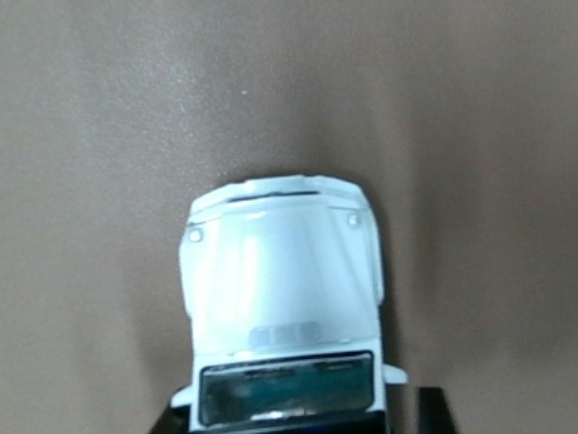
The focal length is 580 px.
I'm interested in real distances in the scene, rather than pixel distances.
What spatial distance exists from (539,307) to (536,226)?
0.024m

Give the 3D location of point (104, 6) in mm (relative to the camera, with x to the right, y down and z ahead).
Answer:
(-50, -58, 162)

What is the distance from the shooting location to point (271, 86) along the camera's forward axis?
0.533 ft

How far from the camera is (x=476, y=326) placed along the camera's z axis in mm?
169

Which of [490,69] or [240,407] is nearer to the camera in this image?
[240,407]

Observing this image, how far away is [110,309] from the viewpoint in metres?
0.174

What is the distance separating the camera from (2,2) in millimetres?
164

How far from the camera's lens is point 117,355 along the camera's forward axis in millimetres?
176

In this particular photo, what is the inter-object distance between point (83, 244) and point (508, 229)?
0.402 feet

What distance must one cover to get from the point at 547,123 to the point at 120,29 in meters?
0.123

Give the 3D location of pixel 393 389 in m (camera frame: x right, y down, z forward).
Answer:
(0.031, 0.052, 0.173)

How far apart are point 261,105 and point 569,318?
110 mm

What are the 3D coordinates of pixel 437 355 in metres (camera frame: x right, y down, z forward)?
(0.045, 0.041, 0.171)

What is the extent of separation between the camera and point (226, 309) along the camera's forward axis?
0.466 ft

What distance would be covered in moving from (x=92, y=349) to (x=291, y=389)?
0.236ft

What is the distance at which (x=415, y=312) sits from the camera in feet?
0.555

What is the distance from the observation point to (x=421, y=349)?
17.1 cm

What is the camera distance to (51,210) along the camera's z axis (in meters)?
0.171

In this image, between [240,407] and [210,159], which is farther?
[210,159]

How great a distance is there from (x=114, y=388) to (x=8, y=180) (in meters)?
0.067

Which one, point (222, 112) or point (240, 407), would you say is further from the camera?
point (222, 112)
